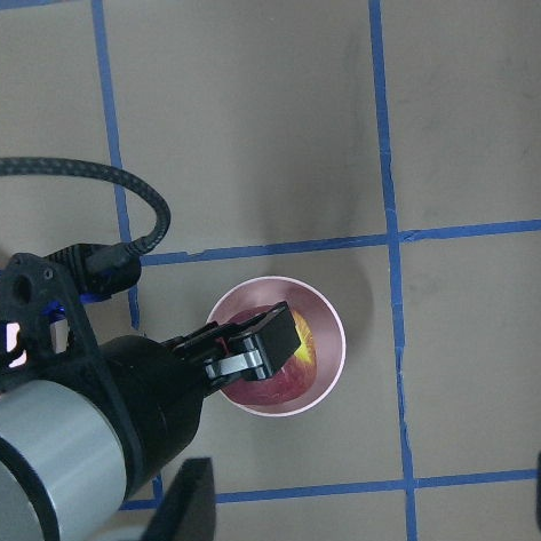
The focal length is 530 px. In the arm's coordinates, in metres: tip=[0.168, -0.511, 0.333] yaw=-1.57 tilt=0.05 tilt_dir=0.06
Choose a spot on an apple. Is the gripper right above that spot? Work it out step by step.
Apple: at (293, 380)
Spot straight below the gripper: (350, 317)
Gap right in the image ≈ -0.048 m
Gap up in the image ≈ -0.042 m
Image right, in the arm's axes = (cos(yaw), sin(yaw)) = (cos(-1.57), sin(-1.57)) = (0.001, -1.000)
Image up, in the arm's axes = (-sin(yaw), cos(yaw)) = (1.000, 0.001)
Move = gap right × image right + gap up × image up = -0.048 × (0.001, -1.000) + (-0.042) × (1.000, 0.001) = (-0.042, 0.048) m
New position = tip + move = (0.168, -0.511) + (-0.042, 0.048) = (0.126, -0.463) m
Distance to move = √((-0.042)² + 0.048²) = 0.064 m
Lined up (within 0.02 m)? 0.064 ≥ 0.02, so no
